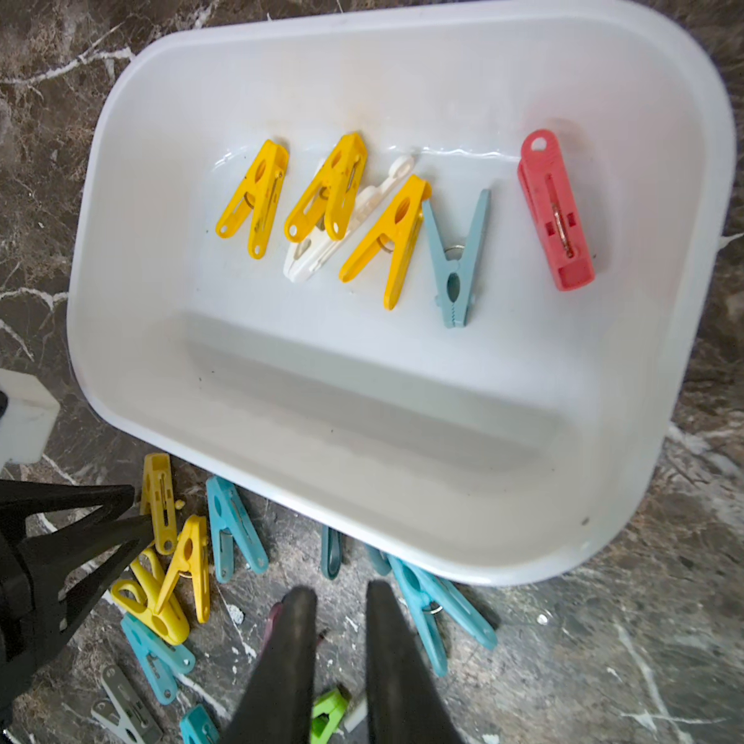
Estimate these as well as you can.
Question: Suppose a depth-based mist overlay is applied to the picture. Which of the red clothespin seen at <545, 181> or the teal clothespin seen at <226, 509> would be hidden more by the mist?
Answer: The teal clothespin.

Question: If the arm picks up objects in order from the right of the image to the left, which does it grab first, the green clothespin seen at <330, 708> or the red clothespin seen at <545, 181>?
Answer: The red clothespin.

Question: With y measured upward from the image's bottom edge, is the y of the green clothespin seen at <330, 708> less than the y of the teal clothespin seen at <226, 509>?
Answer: Yes.

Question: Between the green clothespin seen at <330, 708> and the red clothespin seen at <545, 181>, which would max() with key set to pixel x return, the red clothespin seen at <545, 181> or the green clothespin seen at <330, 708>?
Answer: The red clothespin.

